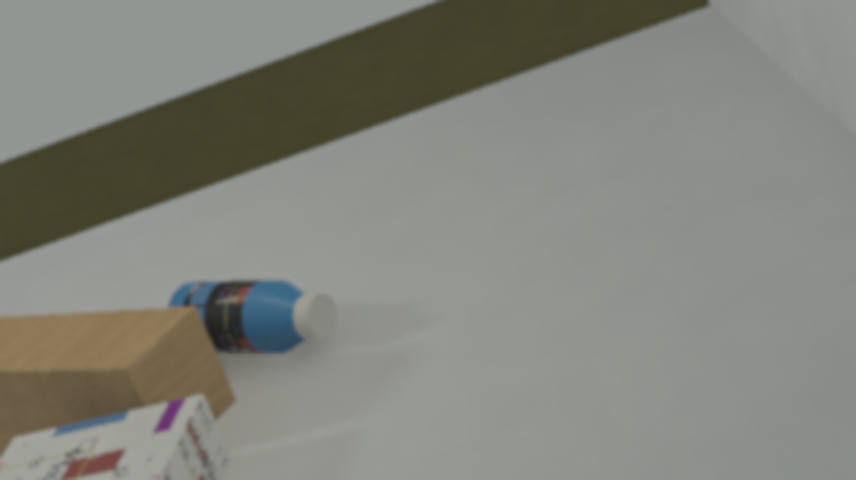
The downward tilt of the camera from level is 22°.
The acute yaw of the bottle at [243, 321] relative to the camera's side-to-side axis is 33°.
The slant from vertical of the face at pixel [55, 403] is 0°.
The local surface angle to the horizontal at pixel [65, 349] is 0°.
